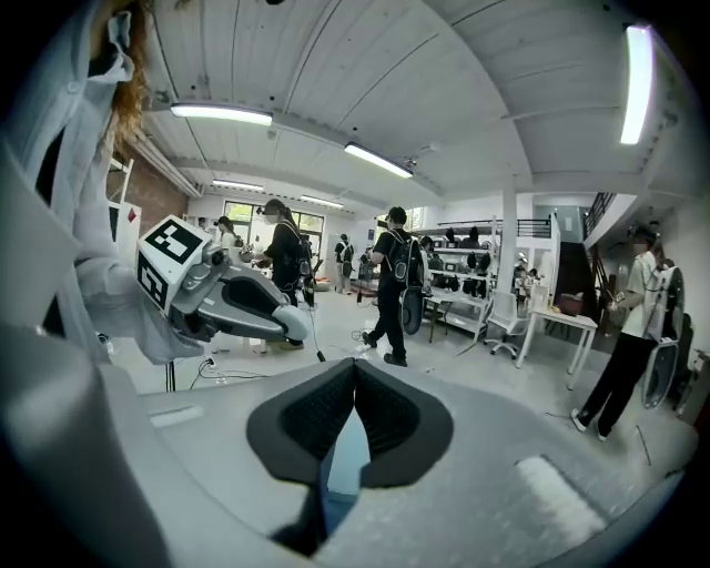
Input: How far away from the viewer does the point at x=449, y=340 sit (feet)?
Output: approx. 7.1 feet
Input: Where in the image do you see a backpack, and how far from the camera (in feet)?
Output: x=404, y=260, 4.6 feet
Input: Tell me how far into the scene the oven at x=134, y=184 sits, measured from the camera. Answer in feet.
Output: I don't see any oven in this image.
